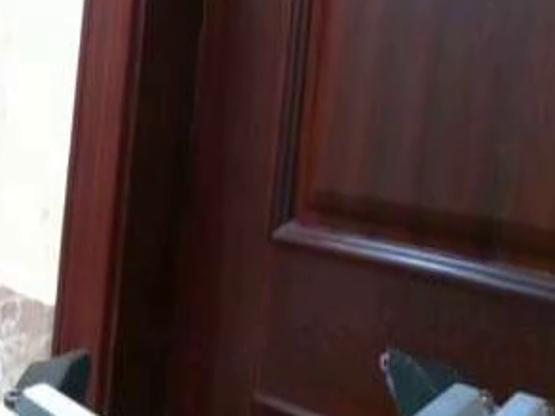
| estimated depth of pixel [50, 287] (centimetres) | 68 |
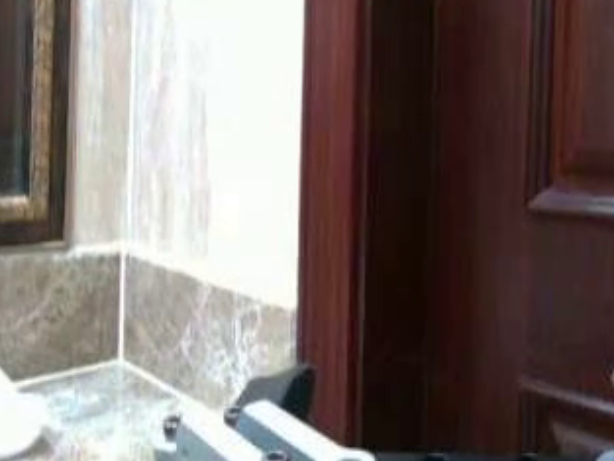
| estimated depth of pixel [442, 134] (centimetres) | 66 |
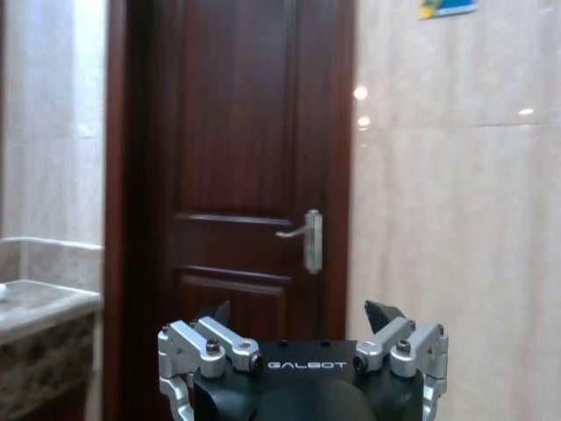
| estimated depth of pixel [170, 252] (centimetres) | 103 |
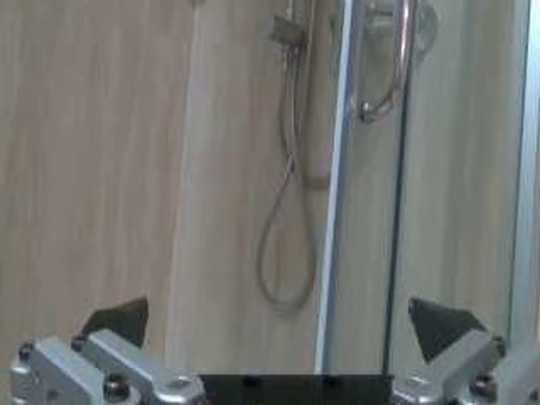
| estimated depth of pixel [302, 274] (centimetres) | 115 |
